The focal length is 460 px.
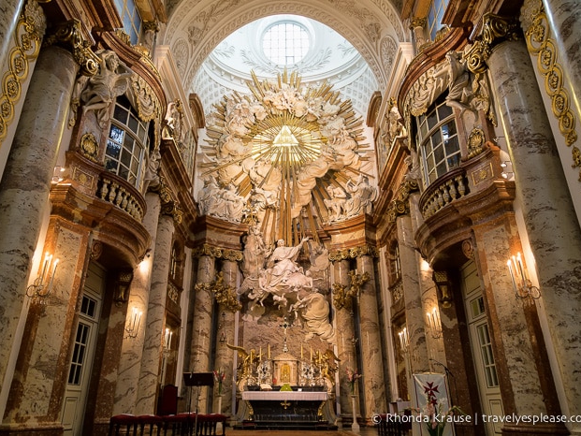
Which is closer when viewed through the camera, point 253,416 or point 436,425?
point 436,425

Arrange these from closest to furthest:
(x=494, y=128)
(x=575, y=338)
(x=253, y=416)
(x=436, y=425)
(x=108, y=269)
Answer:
(x=575, y=338) → (x=436, y=425) → (x=494, y=128) → (x=108, y=269) → (x=253, y=416)

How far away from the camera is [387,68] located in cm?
1467

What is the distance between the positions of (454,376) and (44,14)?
379 inches

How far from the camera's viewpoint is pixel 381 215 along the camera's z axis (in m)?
15.0

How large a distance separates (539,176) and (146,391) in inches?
343

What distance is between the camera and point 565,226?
18.8ft

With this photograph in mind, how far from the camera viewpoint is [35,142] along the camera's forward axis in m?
6.31

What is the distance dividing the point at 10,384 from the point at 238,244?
33.7 ft

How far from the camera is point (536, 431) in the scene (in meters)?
6.00

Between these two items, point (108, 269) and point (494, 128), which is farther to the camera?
point (108, 269)

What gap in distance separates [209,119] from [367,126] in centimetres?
616

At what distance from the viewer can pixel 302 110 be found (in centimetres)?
1809

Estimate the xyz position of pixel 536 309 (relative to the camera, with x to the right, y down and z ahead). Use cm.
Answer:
(361, 134, 682)

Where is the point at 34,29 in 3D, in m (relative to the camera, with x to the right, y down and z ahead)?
(-3.81, -2.80, 6.66)

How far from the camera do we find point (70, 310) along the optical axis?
293 inches

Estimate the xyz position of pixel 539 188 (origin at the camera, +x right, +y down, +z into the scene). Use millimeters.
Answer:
(3234, -383, 6041)

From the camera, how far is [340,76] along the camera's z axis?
19.1 metres

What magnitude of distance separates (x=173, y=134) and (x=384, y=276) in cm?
778

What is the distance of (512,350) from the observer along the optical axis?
6.85 meters

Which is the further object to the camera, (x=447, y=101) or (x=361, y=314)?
(x=361, y=314)

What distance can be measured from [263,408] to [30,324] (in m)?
8.42

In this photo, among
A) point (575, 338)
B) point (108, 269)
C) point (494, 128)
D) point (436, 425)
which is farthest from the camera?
point (108, 269)
